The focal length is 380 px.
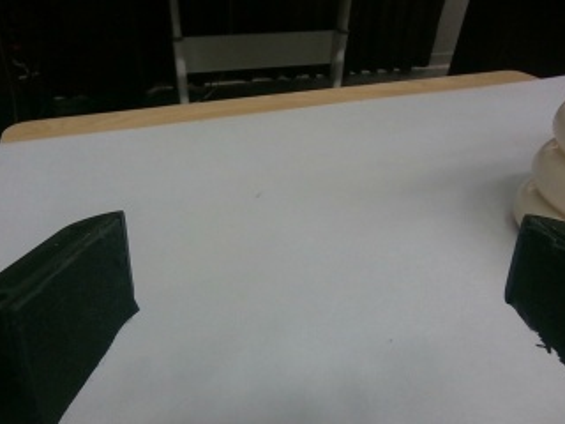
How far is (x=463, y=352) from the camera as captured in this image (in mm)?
200

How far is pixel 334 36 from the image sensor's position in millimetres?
1798

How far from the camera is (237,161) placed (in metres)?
0.345

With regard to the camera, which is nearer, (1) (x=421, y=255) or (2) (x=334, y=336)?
(2) (x=334, y=336)

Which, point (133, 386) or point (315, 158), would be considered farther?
point (315, 158)

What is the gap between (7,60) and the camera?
1143 millimetres

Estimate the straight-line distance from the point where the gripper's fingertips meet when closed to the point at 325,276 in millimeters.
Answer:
130

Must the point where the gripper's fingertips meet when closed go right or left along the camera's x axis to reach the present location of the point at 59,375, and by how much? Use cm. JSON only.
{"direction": "left", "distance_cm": 4.8}

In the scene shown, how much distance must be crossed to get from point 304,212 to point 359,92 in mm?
333

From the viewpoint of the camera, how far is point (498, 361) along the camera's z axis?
196mm

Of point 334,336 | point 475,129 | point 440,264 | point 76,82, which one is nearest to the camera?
point 334,336

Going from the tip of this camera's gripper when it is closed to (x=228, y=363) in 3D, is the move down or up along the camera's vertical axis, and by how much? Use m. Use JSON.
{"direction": "down", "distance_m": 0.067}

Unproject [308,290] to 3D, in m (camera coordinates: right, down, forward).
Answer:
(0.015, 0.047, 0.229)

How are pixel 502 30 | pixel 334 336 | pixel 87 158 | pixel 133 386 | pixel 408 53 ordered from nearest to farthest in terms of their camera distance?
pixel 133 386
pixel 334 336
pixel 87 158
pixel 502 30
pixel 408 53

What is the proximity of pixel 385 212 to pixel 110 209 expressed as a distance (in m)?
0.206

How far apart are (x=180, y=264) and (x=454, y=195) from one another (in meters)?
0.225

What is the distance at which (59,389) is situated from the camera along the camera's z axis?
0.065 metres

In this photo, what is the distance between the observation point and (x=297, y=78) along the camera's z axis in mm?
2228

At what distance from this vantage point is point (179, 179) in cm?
31.9

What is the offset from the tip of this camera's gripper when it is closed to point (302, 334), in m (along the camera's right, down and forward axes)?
(0.001, 0.058, 0.091)

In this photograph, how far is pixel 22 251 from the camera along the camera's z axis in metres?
0.244

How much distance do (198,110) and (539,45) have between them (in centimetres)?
106.2

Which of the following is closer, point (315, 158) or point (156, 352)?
point (156, 352)

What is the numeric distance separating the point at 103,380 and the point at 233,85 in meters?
2.112

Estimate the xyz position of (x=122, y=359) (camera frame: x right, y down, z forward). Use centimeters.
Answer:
(-7.9, 7.3, 18.9)

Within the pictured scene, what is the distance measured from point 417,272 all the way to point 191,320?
14.2 centimetres

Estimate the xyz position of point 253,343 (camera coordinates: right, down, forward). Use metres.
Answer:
(-0.015, 0.068, 0.199)
